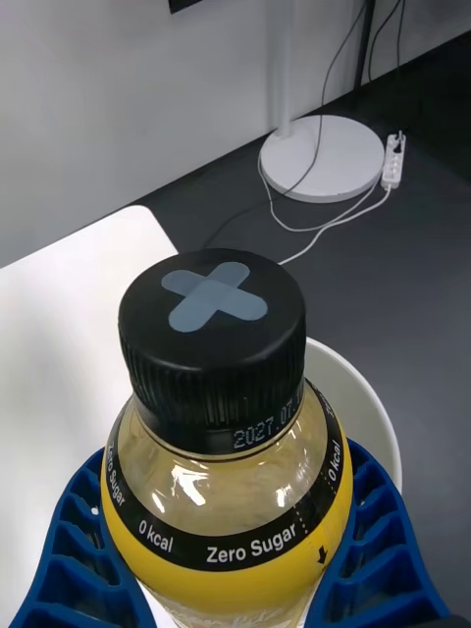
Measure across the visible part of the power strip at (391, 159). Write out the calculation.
Actual size ≈ 7.7 cm
Edges: (385, 158), (402, 161)
Apparent size = √((402 − 385)² + (161 − 158)²) = 17 px
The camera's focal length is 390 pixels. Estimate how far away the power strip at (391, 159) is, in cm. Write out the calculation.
Depth = focal length × actual size / apparent size = 390 × 7.7 / 17 = 176.6 cm
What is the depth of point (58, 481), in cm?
51.3
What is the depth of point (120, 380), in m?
0.579
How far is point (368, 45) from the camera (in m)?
1.881
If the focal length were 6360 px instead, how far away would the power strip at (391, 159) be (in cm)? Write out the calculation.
Depth = focal length × actual size / apparent size = 6360 × 7.7 / 17 = 2880.7 cm
